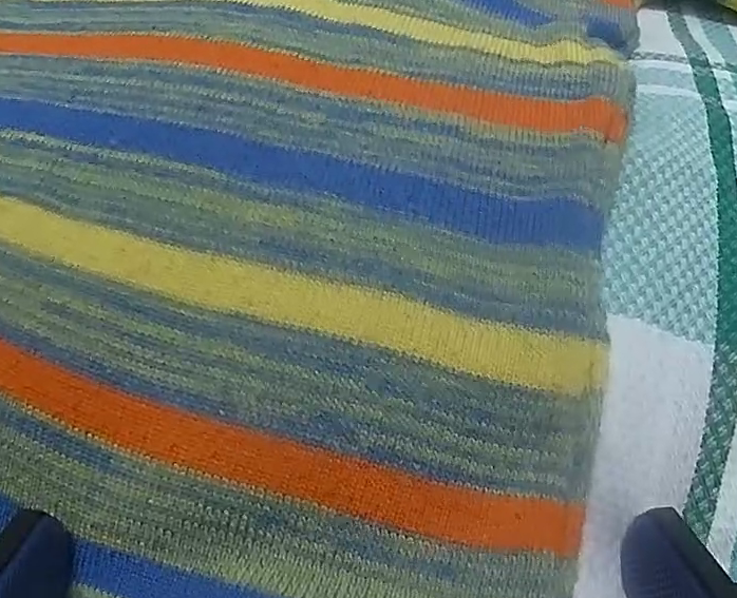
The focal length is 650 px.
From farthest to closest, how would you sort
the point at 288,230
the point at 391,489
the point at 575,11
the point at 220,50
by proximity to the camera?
1. the point at 575,11
2. the point at 220,50
3. the point at 288,230
4. the point at 391,489

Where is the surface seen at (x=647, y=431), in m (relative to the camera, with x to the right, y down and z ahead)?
(0.046, 0.021, 0.099)

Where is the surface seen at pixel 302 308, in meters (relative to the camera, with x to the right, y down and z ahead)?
(-0.011, 0.002, 0.108)

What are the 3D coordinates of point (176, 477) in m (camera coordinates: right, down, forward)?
(-0.029, 0.027, 0.093)

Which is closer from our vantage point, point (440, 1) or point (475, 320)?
point (475, 320)

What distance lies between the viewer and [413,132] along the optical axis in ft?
0.428

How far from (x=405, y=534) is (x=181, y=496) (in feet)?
0.112

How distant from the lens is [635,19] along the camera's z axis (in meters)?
0.177

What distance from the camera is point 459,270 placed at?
0.368ft

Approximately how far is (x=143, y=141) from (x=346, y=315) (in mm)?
60

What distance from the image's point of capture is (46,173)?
0.402ft

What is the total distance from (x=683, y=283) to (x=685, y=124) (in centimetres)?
5.1

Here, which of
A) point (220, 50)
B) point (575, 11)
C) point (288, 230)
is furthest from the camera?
point (575, 11)

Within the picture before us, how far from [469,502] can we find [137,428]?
5.3cm

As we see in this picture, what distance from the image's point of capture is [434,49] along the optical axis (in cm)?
14.8

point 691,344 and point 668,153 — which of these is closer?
point 691,344

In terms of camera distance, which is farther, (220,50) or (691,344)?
(220,50)

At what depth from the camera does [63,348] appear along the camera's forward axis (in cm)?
10.3

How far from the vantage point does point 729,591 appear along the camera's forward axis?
73 millimetres

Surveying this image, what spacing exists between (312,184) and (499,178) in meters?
0.036

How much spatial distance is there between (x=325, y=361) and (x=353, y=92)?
6.5 cm

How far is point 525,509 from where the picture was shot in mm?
92

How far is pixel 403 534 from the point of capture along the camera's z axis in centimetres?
9.0
